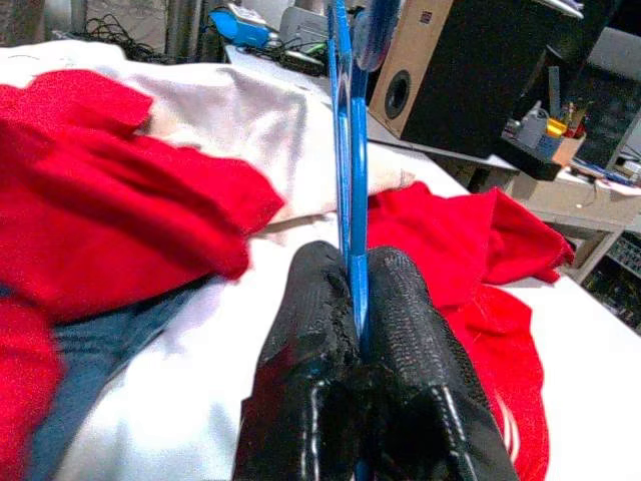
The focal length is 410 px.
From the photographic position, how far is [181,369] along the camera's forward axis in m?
0.18

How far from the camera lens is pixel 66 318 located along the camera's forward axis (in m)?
0.17

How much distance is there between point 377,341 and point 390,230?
252 millimetres

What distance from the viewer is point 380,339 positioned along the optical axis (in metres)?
0.07

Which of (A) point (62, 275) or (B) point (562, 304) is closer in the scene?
(A) point (62, 275)

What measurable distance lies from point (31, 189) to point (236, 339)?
10.5 centimetres

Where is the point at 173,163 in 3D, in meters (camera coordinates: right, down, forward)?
(-0.071, -0.035, 0.204)

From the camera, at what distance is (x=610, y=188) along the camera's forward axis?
1200 mm

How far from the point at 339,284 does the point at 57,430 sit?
144mm

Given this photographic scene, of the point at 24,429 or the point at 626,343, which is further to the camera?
the point at 626,343

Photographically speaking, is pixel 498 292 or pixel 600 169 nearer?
pixel 498 292

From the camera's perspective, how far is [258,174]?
26.2 cm

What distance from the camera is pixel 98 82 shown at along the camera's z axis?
0.929 ft

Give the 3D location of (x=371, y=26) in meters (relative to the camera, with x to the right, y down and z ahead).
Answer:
(0.009, -0.035, 0.069)

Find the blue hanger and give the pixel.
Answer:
[345,160]

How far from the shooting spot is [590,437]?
1.049ft

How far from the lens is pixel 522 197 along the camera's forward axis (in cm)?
113.0

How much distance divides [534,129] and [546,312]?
2.699 ft
